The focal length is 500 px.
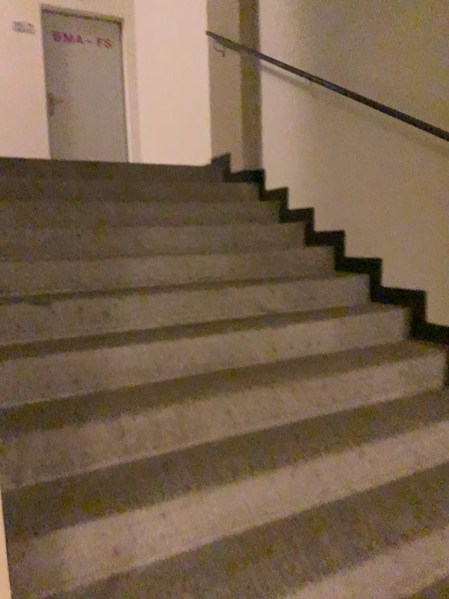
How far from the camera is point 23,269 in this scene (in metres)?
2.37

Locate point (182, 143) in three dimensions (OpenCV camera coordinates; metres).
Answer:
(-0.39, -1.44, 4.79)

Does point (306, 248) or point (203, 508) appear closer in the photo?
point (203, 508)

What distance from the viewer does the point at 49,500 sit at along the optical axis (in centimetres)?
143

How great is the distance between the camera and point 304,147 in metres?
3.34

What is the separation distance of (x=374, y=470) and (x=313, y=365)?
0.56 metres

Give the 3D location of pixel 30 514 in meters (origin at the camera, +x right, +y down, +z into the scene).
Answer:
(-0.52, 0.60, 1.35)

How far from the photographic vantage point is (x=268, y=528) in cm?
147

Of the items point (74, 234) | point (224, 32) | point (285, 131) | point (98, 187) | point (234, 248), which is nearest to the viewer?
point (74, 234)

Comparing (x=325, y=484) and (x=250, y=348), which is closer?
(x=325, y=484)

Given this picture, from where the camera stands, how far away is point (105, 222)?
9.52 feet

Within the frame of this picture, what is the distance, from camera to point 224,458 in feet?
5.38

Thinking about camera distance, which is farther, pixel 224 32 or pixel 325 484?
pixel 224 32

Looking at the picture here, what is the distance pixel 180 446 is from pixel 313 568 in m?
0.54

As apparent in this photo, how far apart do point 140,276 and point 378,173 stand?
1.41m

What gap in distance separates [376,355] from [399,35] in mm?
1611

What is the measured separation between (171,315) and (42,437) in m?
0.87

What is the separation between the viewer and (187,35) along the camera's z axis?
453 cm

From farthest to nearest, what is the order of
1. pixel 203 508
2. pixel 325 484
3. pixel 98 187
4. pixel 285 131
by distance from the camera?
pixel 285 131 → pixel 98 187 → pixel 325 484 → pixel 203 508

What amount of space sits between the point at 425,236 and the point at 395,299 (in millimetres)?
374

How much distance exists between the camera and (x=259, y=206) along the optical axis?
3604 millimetres

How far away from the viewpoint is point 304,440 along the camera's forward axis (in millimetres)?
1797

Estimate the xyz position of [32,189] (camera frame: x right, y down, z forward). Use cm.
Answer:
(-114, -62, 300)
